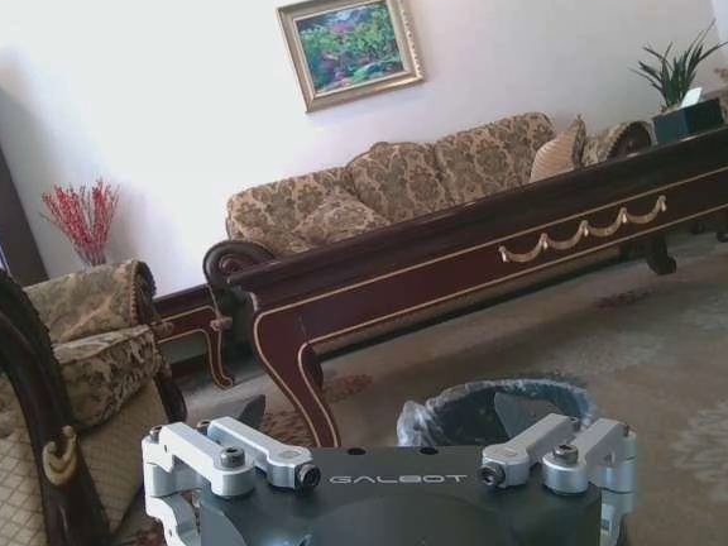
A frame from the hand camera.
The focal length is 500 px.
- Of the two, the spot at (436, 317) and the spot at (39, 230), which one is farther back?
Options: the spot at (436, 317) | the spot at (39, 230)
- the spot at (39, 230)
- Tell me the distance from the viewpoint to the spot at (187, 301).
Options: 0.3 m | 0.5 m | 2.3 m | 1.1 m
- 2.3 m
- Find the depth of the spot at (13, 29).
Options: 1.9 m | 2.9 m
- 2.9 m
